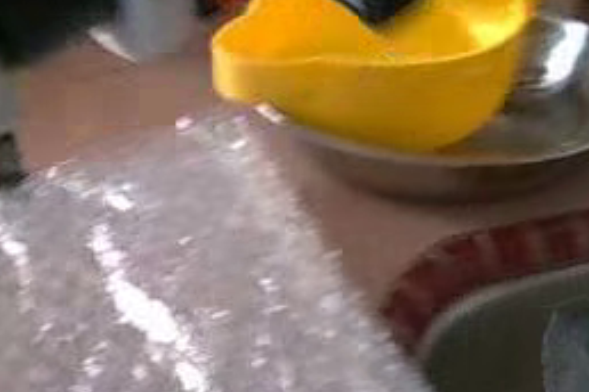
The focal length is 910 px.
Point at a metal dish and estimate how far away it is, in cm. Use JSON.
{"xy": [578, 94], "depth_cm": 37.1}
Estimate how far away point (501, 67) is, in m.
0.33
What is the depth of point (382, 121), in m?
0.33
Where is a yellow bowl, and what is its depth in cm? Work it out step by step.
Location: (421, 83)
Endpoints: (214, 79), (521, 47)
Size in pixels = √((521 - 214)² + (79 - 47)²) = 309 px
True size ≈ 11.3 cm
Distance = focal length × true size / size in pixels = 910 × 11.3 / 309 = 33.3 cm
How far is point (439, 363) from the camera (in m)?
0.32
